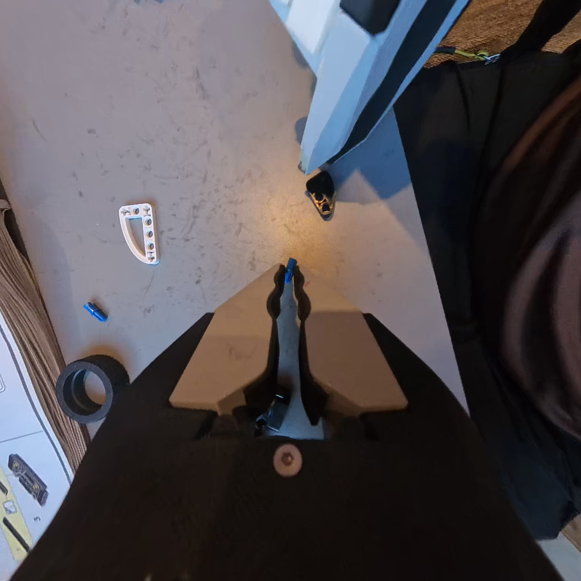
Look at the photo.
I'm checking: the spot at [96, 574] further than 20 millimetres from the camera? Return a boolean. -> true
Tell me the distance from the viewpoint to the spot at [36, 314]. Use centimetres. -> That's 16.9 centimetres.
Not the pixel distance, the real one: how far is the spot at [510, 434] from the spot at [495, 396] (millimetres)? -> Estimated: 39 millimetres.
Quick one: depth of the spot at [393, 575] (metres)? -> The depth is 0.037 metres.
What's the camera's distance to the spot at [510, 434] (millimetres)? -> 231 millimetres.
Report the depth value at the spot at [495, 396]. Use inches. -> I'd estimate 9.1 inches.
